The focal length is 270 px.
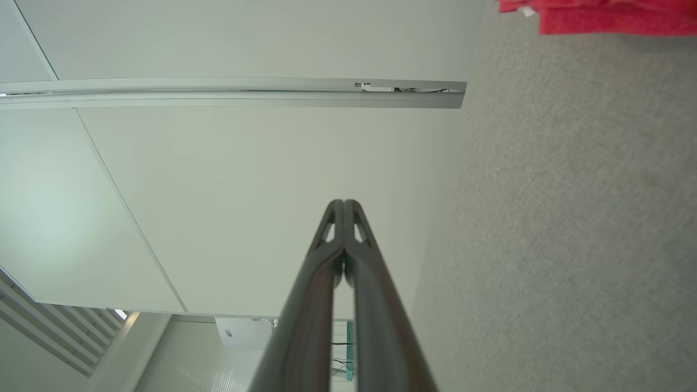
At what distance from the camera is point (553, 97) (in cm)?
17.7

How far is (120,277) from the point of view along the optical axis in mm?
1101

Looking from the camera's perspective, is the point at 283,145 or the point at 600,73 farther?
the point at 283,145

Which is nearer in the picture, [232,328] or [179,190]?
[179,190]

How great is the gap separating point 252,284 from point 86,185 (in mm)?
662

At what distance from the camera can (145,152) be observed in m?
0.762

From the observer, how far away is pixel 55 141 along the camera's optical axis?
0.748 meters

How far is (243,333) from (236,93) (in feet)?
4.911

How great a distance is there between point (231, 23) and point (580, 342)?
29.23 inches

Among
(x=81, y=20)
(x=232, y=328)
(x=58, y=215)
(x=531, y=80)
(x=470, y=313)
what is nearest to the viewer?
(x=531, y=80)

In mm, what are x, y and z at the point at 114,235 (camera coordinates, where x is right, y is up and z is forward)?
(-857, -156, 958)

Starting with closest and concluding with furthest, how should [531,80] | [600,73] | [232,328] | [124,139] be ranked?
[600,73]
[531,80]
[124,139]
[232,328]

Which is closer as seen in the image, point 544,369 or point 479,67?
point 544,369

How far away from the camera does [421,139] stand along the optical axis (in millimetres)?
718

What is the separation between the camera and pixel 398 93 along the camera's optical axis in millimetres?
660

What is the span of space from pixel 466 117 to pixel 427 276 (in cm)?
30.2

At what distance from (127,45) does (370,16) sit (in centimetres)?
56.8

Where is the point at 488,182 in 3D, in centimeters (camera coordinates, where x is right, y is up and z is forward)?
(14.1, 1.1, 26.6)

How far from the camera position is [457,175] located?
14.07 inches

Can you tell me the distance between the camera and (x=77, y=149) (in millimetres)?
760

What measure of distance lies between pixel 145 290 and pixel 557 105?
1.496m

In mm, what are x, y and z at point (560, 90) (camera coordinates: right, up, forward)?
(140, 68, 171)

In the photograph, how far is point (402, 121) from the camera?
2.274 ft
